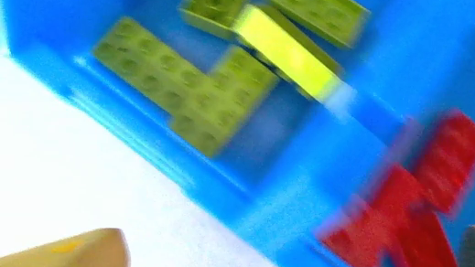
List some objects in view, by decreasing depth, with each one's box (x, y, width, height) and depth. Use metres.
yellow-green toy brick: [171, 46, 107, 111]; 0.216 m
yellow-green toy brick: [93, 17, 113, 96]; 0.211 m
yellow-green toy brick: [234, 5, 106, 96]; 0.210 m

